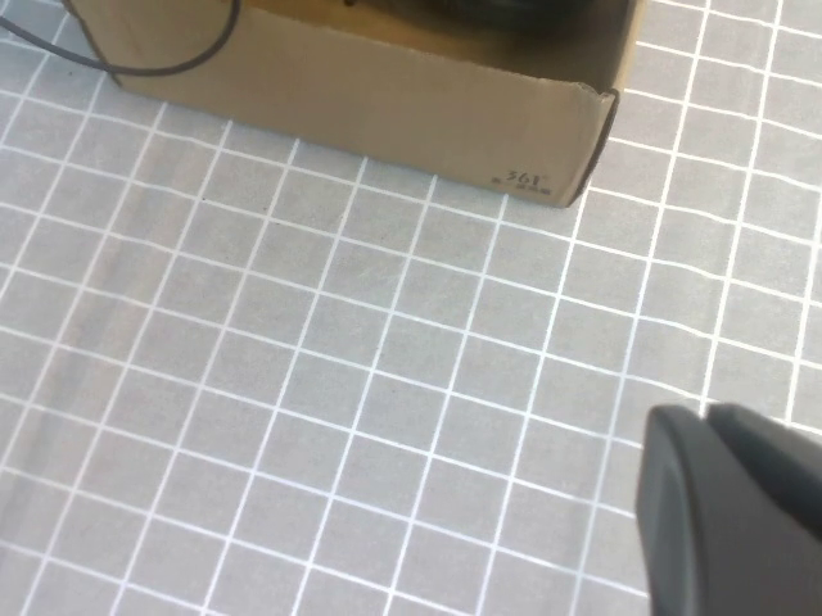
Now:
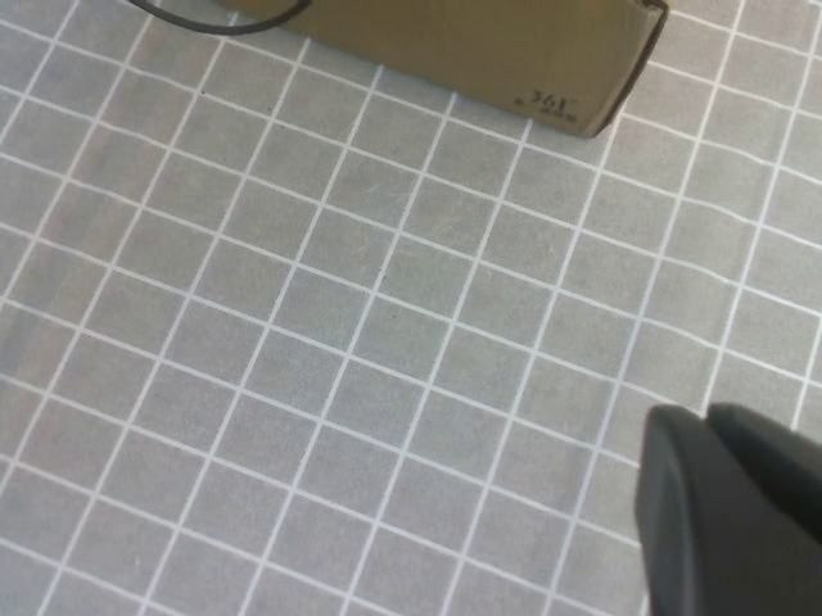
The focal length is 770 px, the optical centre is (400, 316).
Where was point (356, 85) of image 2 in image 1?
[342, 180]
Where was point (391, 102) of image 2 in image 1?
[375, 193]
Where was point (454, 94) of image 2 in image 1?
[434, 178]
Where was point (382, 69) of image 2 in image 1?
[366, 163]
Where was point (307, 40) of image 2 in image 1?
[296, 142]
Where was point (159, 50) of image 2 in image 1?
[160, 163]
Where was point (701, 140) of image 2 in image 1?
[665, 205]
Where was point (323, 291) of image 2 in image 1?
[325, 373]
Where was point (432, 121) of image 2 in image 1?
[414, 207]
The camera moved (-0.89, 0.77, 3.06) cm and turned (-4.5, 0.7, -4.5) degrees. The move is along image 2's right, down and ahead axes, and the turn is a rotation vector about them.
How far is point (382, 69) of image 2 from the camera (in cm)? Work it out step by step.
Match in image 1: (366, 163)
Lens distortion: small
Without the rotation = (366, 163) rotated by (4.5, -0.7, 4.5) degrees = (371, 96)
Disparity in y = 96 - 69 = 27 px
Pixels from centre = 96 - 316 = -220 px
Depth = (focal length * move down - pixels from centre * move ahead) / disparity = (770 * 0.77 - (-220) * 3.06) / 27 = (592.9 - (-673.2)) / 27 = 1266.1 / 27 = 46.9 cm
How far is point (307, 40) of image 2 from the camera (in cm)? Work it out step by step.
Match in image 1: (296, 142)
Lens distortion: small
Without the rotation = (296, 142) rotated by (4.5, -0.7, 4.5) degrees = (301, 69)
Disparity in y = 69 - 40 = 29 px
Pixels from centre = 69 - 316 = -247 px
Depth = (focal length * move down - pixels from centre * move ahead) / disparity = (770 * 0.77 - (-247) * 3.06) / 29 = (592.9 - (-755.82)) / 29 = 1348.72 / 29 = 46.5 cm
